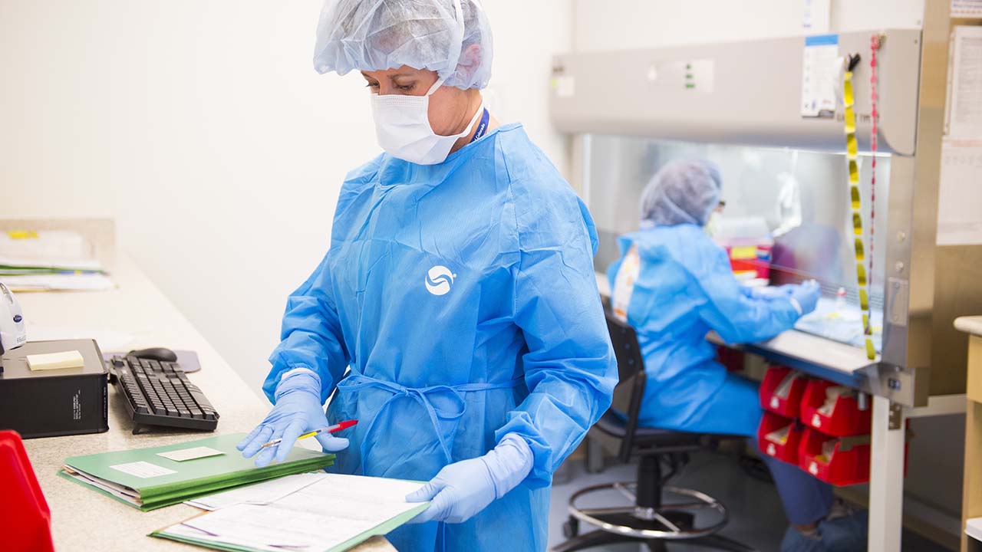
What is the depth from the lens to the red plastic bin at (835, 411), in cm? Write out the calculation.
Edge pixels: (800, 408), (870, 408)
Actual span parallel to the image plane ≈ 18.4 cm
Span in the image = 870 - 800 = 70 px
Focal length ≈ 930 px
Distance from the camera = focal length × actual span / span in the image = 930 × 18.4 / 70 = 244.5 cm
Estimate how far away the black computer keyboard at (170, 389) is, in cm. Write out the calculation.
Edge pixels: (109, 361), (216, 428)
Actual span parallel to the image plane ≈ 20.3 cm
Span in the image = √((216 - 109)² + (428 - 361)²) = 126 px
Distance from the camera = focal length × actual span / span in the image = 930 × 20.3 / 126 = 149.8 cm
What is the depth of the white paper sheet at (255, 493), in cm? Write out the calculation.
Edge pixels: (190, 506), (325, 474)
Actual span parallel to the image plane ≈ 16.8 cm
Span in the image = √((325 - 190)² + (506 - 474)²) = 139 px
Distance from the camera = focal length × actual span / span in the image = 930 × 16.8 / 139 = 112.4 cm
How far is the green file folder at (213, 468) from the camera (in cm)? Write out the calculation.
Edge pixels: (90, 488), (329, 454)
Actual span parallel to the image plane ≈ 30.7 cm
Span in the image = √((329 - 90)² + (488 - 454)²) = 241 px
Distance from the camera = focal length × actual span / span in the image = 930 × 30.7 / 241 = 118.5 cm
